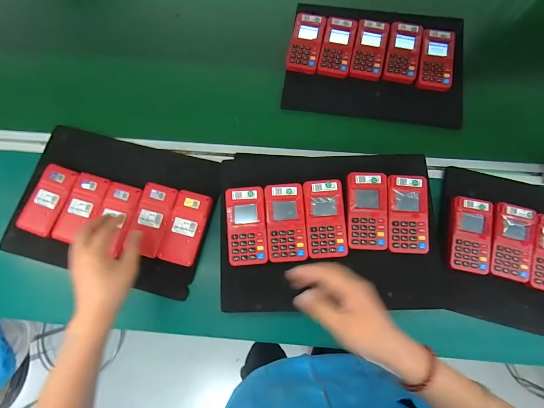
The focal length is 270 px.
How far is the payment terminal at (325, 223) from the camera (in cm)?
42.0
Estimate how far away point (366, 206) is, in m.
0.412
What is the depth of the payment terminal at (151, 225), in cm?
45.5
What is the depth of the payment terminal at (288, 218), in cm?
42.7
